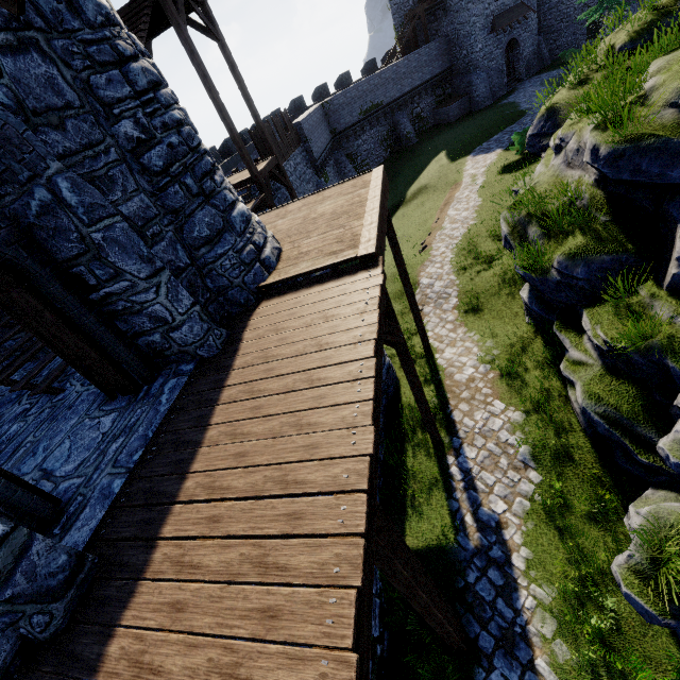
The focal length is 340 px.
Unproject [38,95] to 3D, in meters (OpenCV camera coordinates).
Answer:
(-3.47, -2.82, 3.91)

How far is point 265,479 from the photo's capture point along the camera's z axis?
3.24m

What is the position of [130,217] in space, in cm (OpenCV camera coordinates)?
(-292, -171, 473)

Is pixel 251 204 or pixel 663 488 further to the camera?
pixel 251 204

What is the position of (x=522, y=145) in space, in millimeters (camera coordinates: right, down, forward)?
(11062, -11836, 20641)

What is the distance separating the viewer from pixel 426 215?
72.9ft

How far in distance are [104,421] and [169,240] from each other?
9.54 ft

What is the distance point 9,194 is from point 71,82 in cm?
169

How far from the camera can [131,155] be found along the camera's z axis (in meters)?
4.97

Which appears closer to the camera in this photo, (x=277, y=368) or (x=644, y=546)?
(x=277, y=368)

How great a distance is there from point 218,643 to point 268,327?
12.6ft

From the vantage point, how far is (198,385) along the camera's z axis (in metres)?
4.96

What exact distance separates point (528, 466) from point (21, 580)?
8565 mm

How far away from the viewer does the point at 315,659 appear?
2.09 meters

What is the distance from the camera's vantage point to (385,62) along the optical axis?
3581 cm

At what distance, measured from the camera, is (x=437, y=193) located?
78.6 ft

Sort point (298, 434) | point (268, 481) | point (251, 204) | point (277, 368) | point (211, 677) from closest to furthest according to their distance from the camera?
1. point (211, 677)
2. point (268, 481)
3. point (298, 434)
4. point (277, 368)
5. point (251, 204)

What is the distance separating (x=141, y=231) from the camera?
16.0 ft

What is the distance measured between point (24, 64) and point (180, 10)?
10837 millimetres

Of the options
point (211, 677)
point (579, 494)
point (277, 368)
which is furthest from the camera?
point (579, 494)

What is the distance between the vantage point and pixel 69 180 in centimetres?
390

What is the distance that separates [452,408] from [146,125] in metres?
9.16
